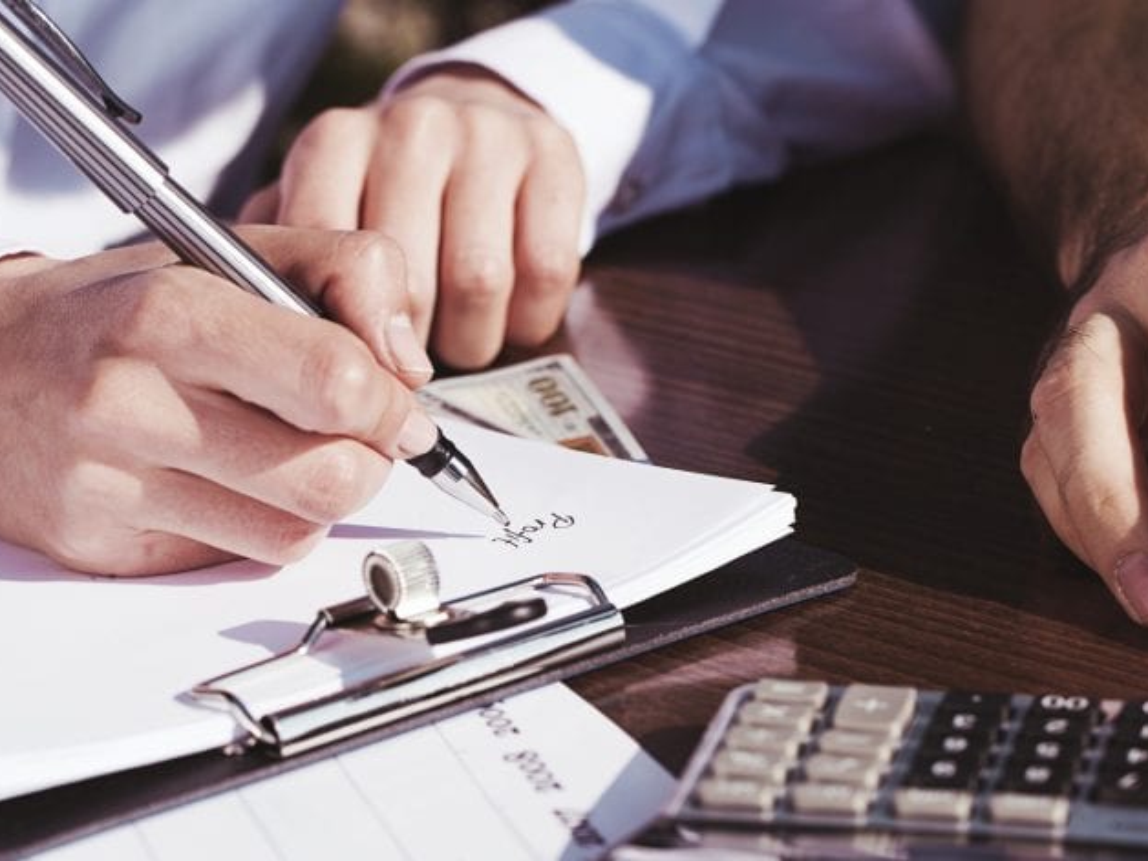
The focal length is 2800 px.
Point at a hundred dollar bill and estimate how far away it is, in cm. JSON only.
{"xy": [538, 406], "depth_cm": 70.9}
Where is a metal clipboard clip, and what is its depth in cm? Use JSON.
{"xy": [410, 651], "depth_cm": 55.4}
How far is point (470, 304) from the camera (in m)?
0.75
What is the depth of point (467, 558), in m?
0.60
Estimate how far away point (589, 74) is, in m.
0.88
